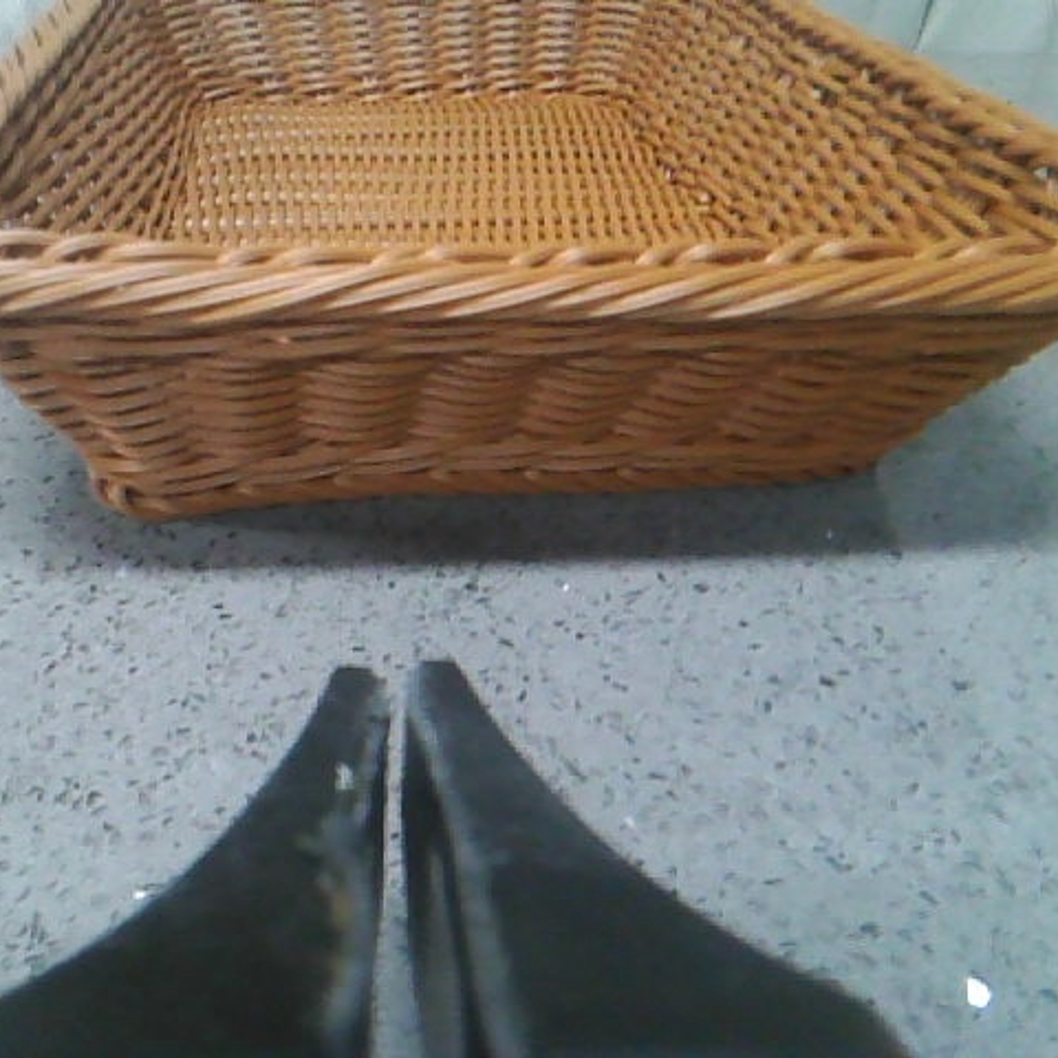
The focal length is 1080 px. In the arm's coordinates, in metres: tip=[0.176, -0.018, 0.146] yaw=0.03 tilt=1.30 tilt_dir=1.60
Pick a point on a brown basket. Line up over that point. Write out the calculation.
Brown basket: pixel (457, 289)
Where the gripper would land: (369, 1014)
Error right in the picture ≈ 0.010 m
Error up in the picture ≈ 0.085 m
Picture right, in the arm's axes = (cos(yaw), sin(yaw)) = (cos(0.03), sin(0.03)) = (1.000, 0.030)
Picture up, in the arm's axes = (-sin(yaw), cos(yaw)) = (-0.030, 1.000)
Move = error right × picture right + error up × picture up = 0.010 × (1.000, 0.030) + 0.085 × (-0.030, 1.000) = (0.007, 0.085) m
Target = tip + move = (0.176, -0.018) + (0.007, 0.085) = (0.183, 0.067) m
Length of the move = √(0.007² + 0.085²) = 0.085 m
Lined up already (within 0.02 m)? 0.085 ≥ 0.02, so no
